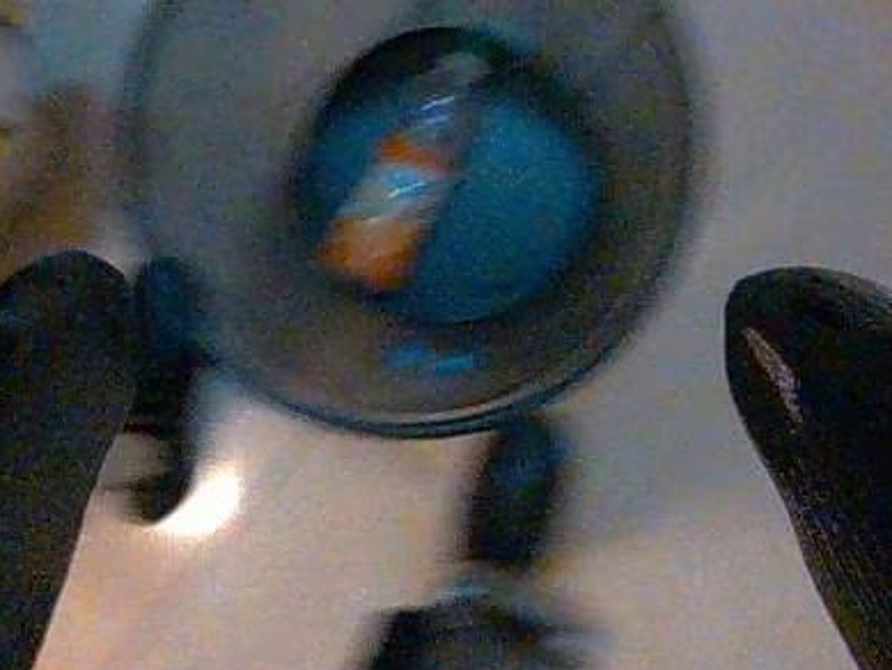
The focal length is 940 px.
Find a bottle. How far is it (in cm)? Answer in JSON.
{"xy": [374, 237], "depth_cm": 61.4}
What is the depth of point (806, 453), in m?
0.087
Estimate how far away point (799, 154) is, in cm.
59.9
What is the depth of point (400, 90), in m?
0.612
